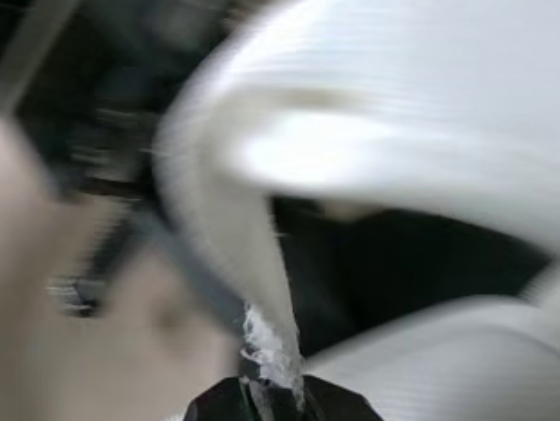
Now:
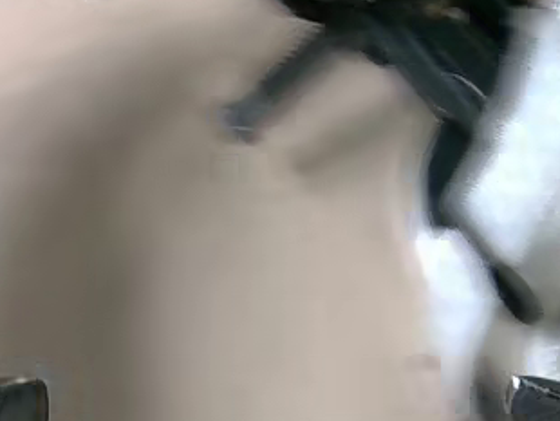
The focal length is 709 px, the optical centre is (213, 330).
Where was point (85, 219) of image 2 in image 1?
[0, 381]
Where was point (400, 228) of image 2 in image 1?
hidden
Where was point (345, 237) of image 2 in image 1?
hidden
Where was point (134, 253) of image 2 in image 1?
out of view
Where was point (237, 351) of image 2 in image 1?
out of view
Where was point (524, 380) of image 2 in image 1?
on the gripper
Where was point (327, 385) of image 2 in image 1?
out of view
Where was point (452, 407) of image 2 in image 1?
out of view
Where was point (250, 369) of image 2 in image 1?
out of view
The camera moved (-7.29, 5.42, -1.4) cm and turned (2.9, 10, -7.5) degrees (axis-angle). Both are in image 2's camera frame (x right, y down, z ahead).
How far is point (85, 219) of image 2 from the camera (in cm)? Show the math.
Match in image 1: (0, 381)
Lens distortion: small
Corrected for the turn = (0, 381) rotated by (-2.9, -10, 7.5) degrees = (-153, 383)
Shift in x = -153 − 85 = -238 px
Pixels from centre = -153 − 213 = -366 px
Depth = (focal length × move right − pixels from centre × move ahead) / shift = (709 × (-7.29) − (-366) × (-1.4)) / (-238) = (-5168.61 − 512.4) / (-238) = -5681.01 / (-238) = 23.9 cm
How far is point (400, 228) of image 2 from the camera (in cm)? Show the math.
Match in image 1: hidden, so can't triangulate
Depth ≈ 18.9 cm
